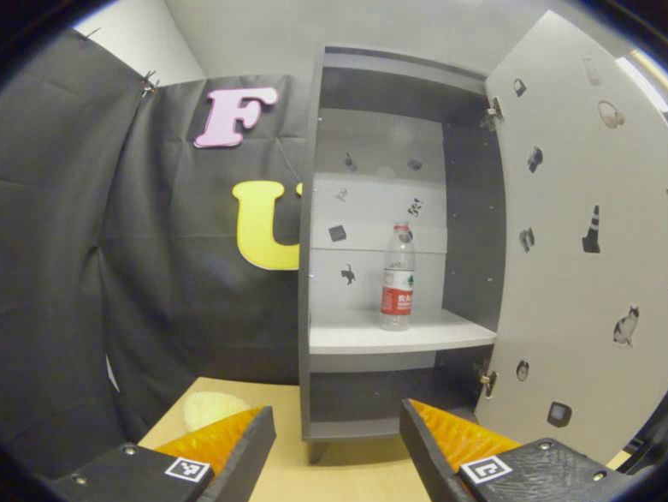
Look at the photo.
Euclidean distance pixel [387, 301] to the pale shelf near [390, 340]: 9.6 cm.
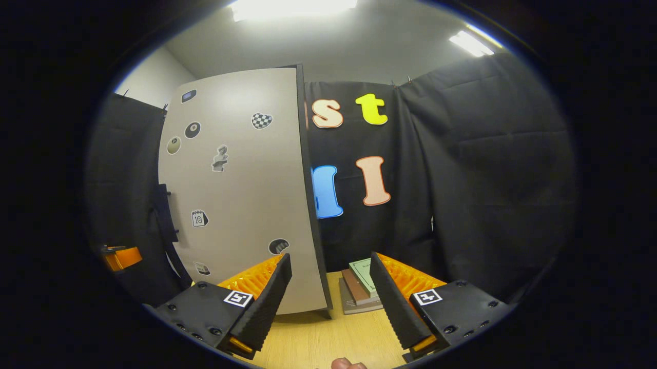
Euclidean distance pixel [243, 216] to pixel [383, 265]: 31.7 cm.
